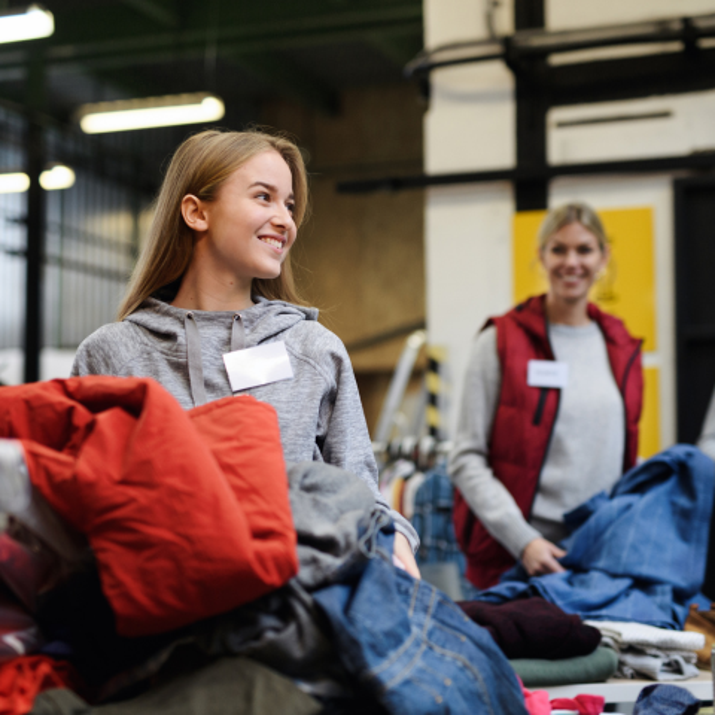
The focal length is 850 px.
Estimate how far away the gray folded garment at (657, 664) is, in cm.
163.4
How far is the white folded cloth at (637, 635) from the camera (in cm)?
164.6
